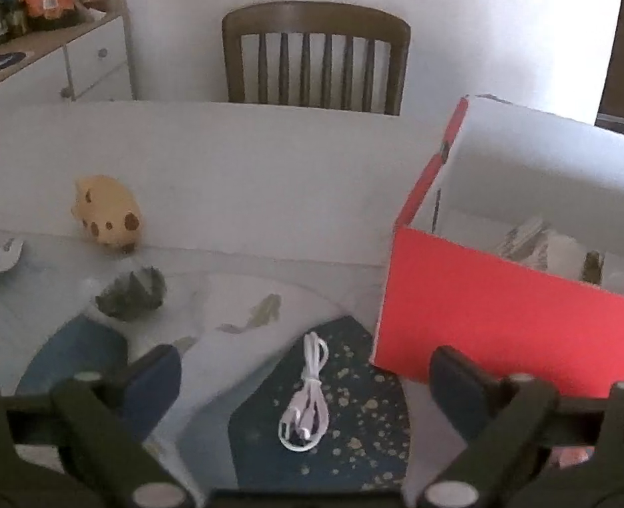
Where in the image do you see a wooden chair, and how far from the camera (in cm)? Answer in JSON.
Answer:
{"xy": [316, 57], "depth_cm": 119.1}

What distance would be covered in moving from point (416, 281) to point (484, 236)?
7.63 inches

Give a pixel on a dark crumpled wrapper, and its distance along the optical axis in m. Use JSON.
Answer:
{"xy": [131, 294], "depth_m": 0.313}

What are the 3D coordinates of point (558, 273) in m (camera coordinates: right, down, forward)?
(0.166, 0.014, 0.305)

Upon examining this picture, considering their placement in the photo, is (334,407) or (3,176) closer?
(334,407)

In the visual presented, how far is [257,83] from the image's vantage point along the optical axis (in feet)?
4.03

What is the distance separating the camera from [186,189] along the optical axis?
1.540ft

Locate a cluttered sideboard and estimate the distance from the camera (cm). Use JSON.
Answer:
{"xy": [6, 59], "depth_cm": 79.3}

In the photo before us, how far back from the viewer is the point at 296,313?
1.130 ft

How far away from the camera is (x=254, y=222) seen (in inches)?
16.76

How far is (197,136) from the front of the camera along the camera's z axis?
561 mm

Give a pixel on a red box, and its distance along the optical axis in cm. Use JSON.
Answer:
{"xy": [586, 321], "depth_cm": 21.4}

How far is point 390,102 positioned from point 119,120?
0.75 meters

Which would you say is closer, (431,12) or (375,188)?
(375,188)

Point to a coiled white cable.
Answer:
(306, 402)

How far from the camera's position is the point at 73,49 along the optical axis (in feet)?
3.15

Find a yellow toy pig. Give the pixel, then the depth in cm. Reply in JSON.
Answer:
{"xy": [109, 214], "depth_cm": 36.8}

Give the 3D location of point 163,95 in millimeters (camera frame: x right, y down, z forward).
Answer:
(-422, -449, 1320)

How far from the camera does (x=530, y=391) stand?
0.09 m

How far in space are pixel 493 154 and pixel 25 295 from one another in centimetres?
40.4

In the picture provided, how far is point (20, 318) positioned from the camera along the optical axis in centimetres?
32.6

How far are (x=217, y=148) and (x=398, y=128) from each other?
21.9 cm

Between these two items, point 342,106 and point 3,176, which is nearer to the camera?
point 3,176
